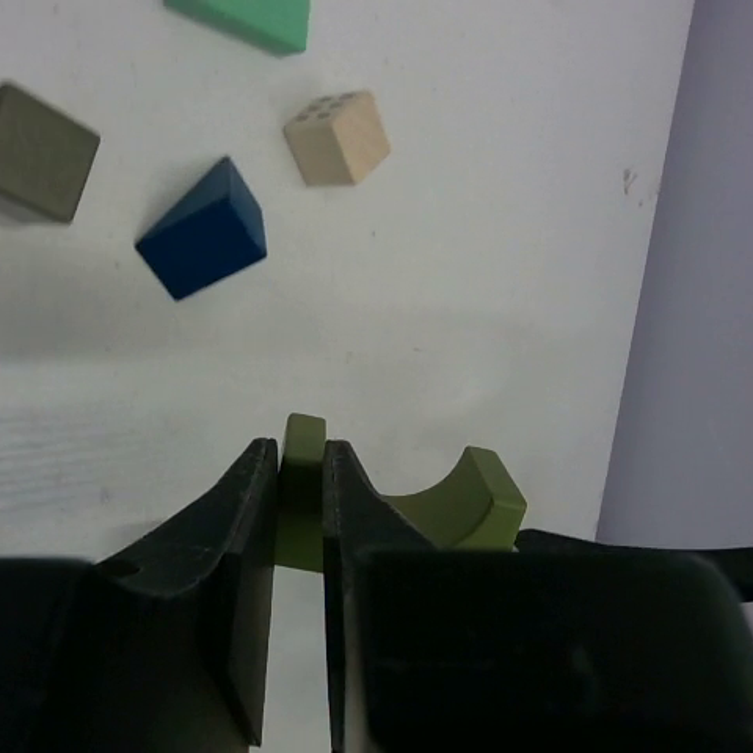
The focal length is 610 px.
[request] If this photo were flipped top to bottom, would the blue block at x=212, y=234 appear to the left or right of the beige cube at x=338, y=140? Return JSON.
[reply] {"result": "left"}
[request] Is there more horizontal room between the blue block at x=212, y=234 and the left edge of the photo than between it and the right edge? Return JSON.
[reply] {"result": "no"}
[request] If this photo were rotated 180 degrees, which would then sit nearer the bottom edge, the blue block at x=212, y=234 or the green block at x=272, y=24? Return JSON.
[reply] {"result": "the green block"}
